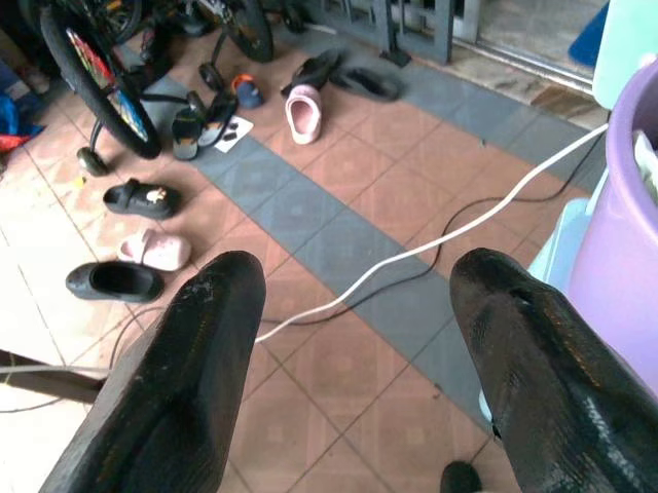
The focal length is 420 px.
Query: What depth does the camera see the bicycle at x=94, y=83 at?
Result: ~974 mm
Query: The spot at pixel x=459, y=143 is how far from the camera?
Result: ~1065 mm
Query: Which has more distance from the camera: the spot at pixel x=9, y=146 or the spot at pixel x=427, y=14?
Result: The spot at pixel x=9, y=146
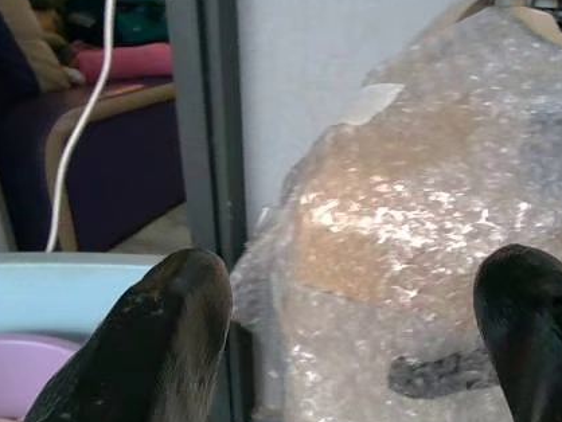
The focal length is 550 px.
Query: What depth does the camera see the spot at pixel x=465, y=58 at?
Result: ~210 mm
Query: The spot at pixel x=511, y=320 is how far from the camera?
Result: ~85 mm
Query: Which has more distance from the camera: the spot at pixel x=128, y=338 or the spot at pixel x=425, y=226?
Result: The spot at pixel x=425, y=226
